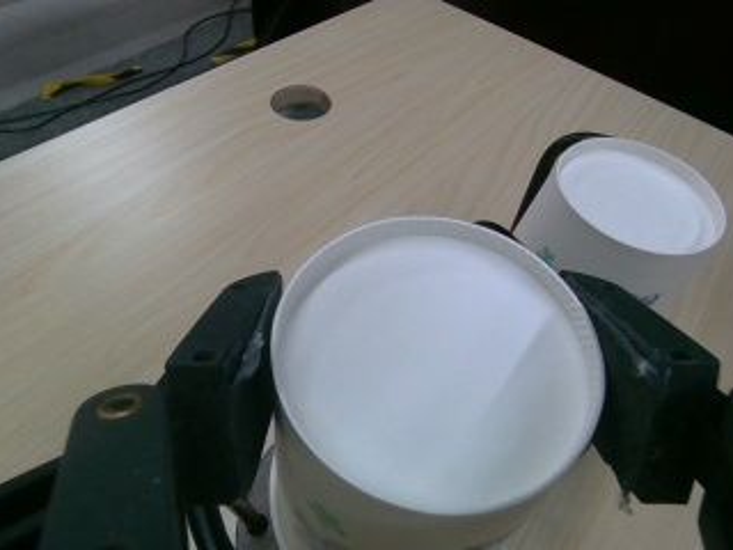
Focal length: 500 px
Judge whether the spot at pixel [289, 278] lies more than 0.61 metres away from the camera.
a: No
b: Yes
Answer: a
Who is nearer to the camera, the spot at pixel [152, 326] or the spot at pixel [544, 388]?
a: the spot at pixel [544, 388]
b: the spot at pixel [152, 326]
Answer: a
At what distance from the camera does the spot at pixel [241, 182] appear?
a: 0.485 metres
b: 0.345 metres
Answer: b
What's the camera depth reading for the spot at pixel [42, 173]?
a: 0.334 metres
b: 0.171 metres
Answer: a
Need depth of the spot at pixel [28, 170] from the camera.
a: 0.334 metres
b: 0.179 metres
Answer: a
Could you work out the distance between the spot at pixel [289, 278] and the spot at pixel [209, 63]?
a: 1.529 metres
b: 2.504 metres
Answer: a
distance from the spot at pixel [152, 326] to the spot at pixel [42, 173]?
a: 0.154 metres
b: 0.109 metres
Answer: a
